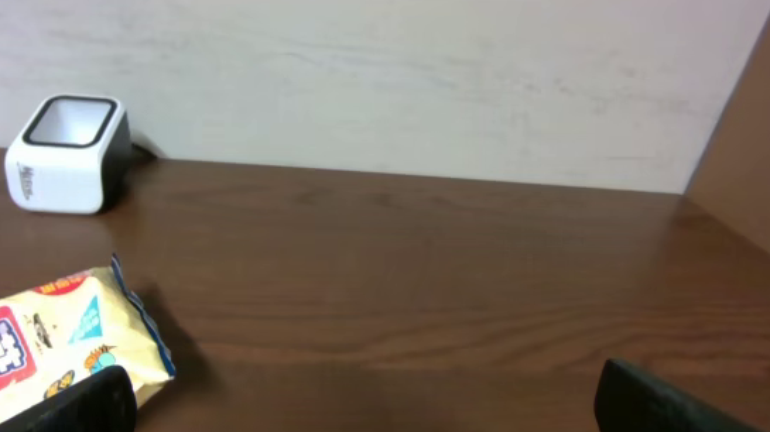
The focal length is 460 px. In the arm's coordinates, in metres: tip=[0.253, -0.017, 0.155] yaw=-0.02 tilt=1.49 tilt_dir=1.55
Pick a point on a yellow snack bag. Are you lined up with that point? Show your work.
Yellow snack bag: pixel (0, 355)
Spot straight below the gripper: below the picture
Error right in the picture ≈ -0.174 m
Error up in the picture ≈ 0.106 m
Picture right, in the arm's axes = (cos(yaw), sin(yaw)) = (cos(-0.02), sin(-0.02)) = (1.000, -0.020)
Picture up, in the arm's axes = (-sin(yaw), cos(yaw)) = (0.020, 1.000)
Move = error right × picture right + error up × picture up = -0.174 × (1.000, -0.020) + 0.106 × (0.020, 1.000) = (-0.172, 0.109) m
Target = tip + move = (0.253, -0.017) + (-0.172, 0.109) = (0.081, 0.092) m
Length of the move = √((-0.172)² + 0.109²) = 0.204 m
Lined up (within 0.02 m)? 0.204 ≥ 0.02, so no
